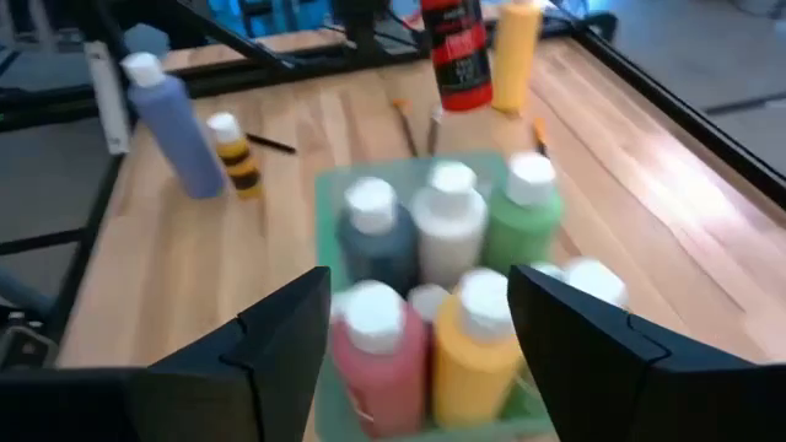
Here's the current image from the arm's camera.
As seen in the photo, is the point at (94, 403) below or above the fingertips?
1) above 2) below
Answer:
2
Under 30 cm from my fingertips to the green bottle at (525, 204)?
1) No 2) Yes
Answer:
2
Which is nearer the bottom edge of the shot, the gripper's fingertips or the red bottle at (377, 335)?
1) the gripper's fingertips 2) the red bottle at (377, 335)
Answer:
2
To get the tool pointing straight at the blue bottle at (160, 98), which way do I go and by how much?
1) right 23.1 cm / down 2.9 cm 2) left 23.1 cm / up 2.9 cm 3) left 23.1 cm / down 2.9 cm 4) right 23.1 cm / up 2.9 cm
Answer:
2
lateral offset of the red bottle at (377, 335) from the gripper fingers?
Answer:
left 1.7 cm
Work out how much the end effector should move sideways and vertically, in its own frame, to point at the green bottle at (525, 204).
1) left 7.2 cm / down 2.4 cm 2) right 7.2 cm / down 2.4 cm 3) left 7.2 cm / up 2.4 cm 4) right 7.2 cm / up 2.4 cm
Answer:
2
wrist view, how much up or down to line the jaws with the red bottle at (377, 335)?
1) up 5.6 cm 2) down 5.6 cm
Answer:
2
